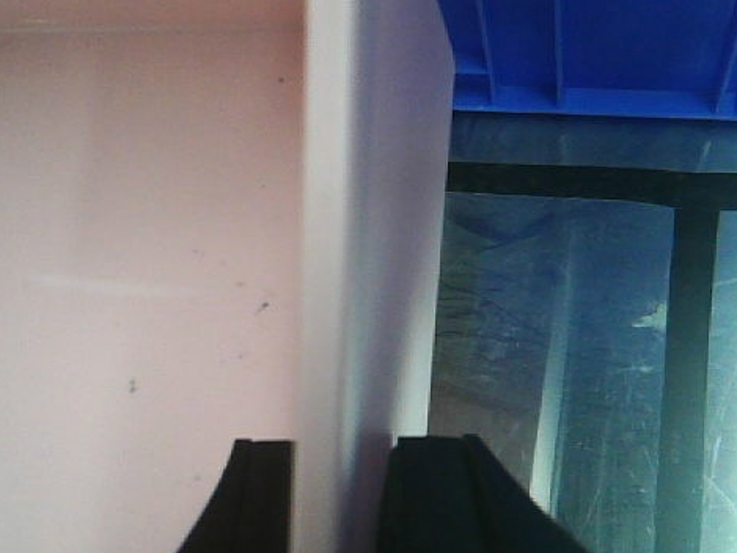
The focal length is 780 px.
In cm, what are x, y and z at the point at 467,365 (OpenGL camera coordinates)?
(4.3, -3.9, -34.0)

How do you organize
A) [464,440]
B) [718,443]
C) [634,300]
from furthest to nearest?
[634,300], [718,443], [464,440]

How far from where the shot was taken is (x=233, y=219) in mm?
186

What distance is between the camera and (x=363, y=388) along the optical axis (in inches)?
3.76

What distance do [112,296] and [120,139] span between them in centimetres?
3.9

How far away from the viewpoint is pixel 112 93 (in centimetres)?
19.2

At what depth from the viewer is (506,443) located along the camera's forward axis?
0.32 m

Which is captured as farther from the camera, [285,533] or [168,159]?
[168,159]

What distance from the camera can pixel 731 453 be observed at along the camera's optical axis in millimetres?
299

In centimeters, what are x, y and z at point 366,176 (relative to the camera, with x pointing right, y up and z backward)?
(0.0, 1.2, -9.2)

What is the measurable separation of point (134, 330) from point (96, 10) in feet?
0.25

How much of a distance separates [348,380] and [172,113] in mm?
123

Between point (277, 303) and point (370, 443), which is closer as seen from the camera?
point (370, 443)

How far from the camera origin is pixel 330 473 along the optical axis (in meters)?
0.08

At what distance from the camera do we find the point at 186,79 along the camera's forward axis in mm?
189

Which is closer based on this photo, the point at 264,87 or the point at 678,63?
the point at 264,87

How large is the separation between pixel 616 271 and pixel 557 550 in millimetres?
275

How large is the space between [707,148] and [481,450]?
0.974 ft

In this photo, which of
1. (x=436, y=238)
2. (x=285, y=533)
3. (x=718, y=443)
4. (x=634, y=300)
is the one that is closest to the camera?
(x=285, y=533)

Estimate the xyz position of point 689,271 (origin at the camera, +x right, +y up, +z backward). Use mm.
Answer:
(136, 2, -335)

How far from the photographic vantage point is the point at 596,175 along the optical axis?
0.37m

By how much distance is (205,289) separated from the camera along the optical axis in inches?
7.36

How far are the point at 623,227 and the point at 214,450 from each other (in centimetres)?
23.4
